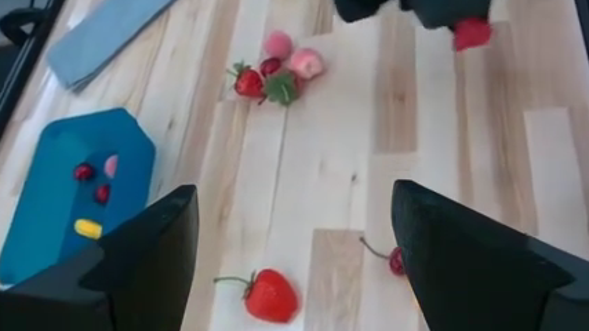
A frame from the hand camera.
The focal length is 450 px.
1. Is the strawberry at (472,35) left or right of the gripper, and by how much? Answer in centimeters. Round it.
Right 15 centimeters.
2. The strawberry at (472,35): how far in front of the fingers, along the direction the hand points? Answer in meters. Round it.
0.23 meters.
